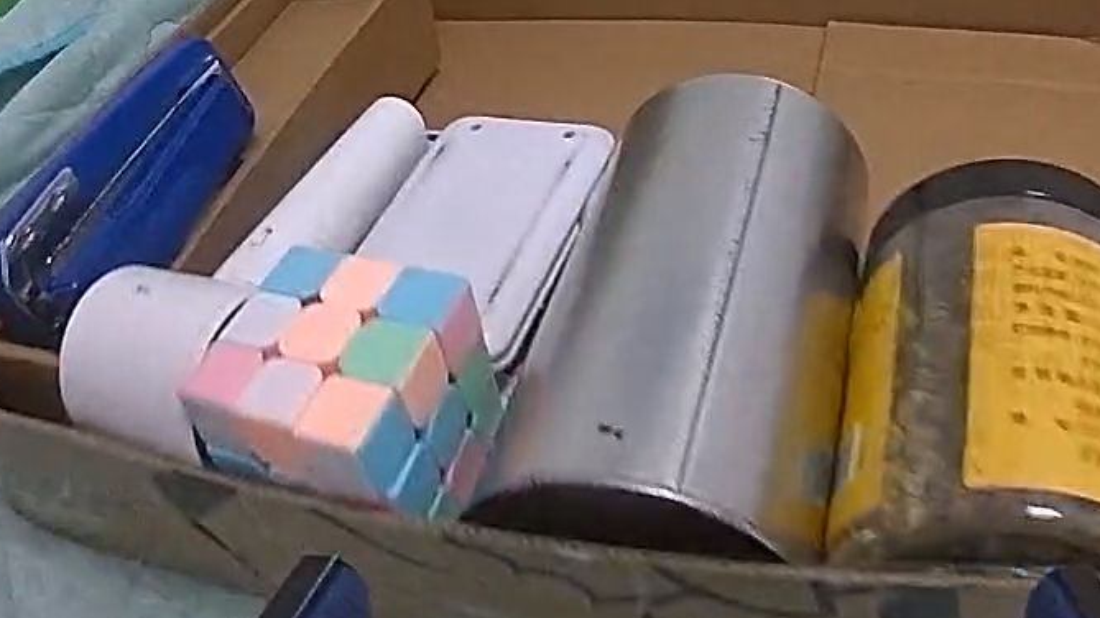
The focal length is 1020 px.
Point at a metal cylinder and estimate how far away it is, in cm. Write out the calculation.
Location: (704, 309)
Opposite edges: (558, 292), (849, 334)
Span in the image = √((849 - 558)² + (334 - 292)²) = 294 px
Physical span ≈ 7.6 cm
Depth = focal length × physical span / span in the image = 1020 × 7.6 / 294 = 26.4 cm
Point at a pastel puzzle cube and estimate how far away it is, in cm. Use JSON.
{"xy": [351, 392], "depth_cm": 21.8}
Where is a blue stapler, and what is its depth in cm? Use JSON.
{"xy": [129, 186], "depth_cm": 30.2}
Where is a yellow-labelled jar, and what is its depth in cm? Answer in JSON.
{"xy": [1016, 375], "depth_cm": 21.9}
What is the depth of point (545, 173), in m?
0.326
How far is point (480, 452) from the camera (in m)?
0.250
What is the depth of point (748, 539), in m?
0.209
